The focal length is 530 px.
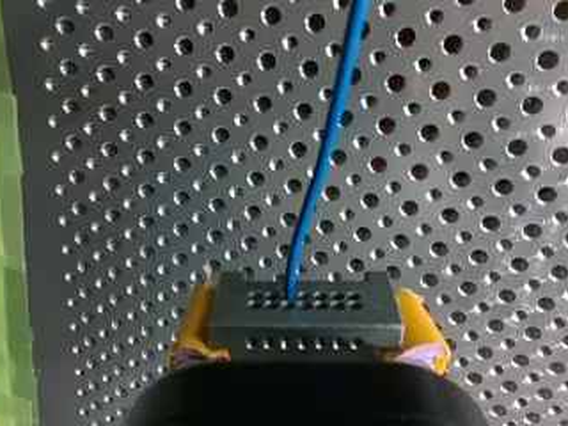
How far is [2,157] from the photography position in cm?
30.5

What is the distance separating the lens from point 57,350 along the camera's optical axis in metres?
0.367

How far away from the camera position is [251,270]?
1.024 feet

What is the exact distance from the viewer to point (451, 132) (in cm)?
24.8

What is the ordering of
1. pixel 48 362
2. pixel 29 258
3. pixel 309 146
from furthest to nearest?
pixel 48 362, pixel 29 258, pixel 309 146

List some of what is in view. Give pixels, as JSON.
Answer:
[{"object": "blue cable", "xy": [322, 167]}, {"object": "dark grey connector", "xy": [345, 325]}]

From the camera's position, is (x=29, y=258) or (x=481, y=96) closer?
(x=481, y=96)

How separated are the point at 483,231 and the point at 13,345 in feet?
1.044

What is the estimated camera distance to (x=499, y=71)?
0.233 m

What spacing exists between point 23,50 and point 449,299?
0.839 feet

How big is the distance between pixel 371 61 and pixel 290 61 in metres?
0.037

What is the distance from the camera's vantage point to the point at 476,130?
9.66 inches

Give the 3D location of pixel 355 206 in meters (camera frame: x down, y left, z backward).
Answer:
(-0.003, -0.037, -0.275)

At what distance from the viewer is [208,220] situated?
0.297m

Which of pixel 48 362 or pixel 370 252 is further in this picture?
pixel 48 362

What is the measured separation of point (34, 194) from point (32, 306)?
3.35 inches

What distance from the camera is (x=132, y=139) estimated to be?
285mm

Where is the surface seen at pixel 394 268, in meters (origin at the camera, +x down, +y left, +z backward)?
(0.031, -0.061, -0.293)
